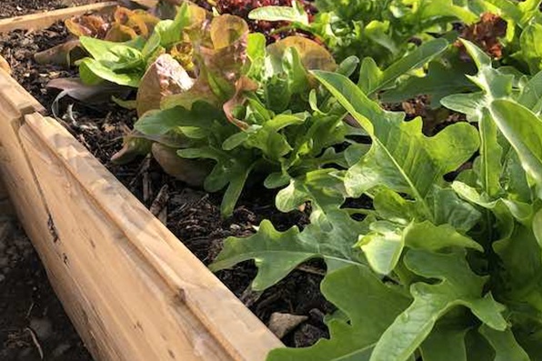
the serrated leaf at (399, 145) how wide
approx. 2.3 inches
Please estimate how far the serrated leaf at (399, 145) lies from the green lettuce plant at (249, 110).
approx. 7.1 inches
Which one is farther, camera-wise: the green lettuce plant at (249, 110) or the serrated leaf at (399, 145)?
the green lettuce plant
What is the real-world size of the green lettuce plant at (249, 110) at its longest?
approx. 9.6 inches
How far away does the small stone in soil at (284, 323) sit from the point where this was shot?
approx. 25.2 inches
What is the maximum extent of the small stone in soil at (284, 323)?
approx. 1.0 inches
